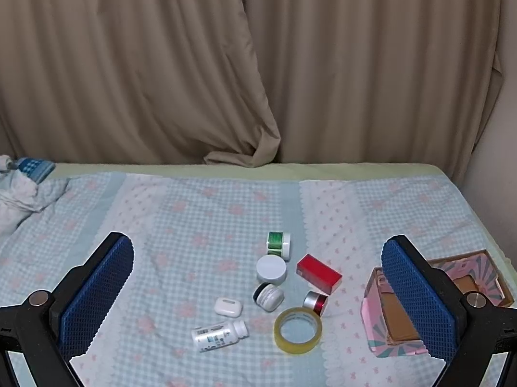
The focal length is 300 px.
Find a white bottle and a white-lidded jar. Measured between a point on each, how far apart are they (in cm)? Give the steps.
White bottle: pixel (219, 335), depth ≈ 54.1 cm
White-lidded jar: pixel (271, 270), depth ≈ 67.7 cm
Difference across the image ≈ 15.5 cm
Depth difference = 67.7 − 54.1 = 13.6 cm
Distance = √(difference across the image² + depth difference²) = √(15.5² + 13.6²) = 20.6 cm
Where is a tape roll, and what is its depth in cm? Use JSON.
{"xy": [298, 330], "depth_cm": 57.2}
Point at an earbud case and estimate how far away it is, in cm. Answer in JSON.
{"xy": [229, 306], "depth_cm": 62.0}
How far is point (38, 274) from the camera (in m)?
0.638
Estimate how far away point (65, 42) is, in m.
0.871
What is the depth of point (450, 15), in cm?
74.6
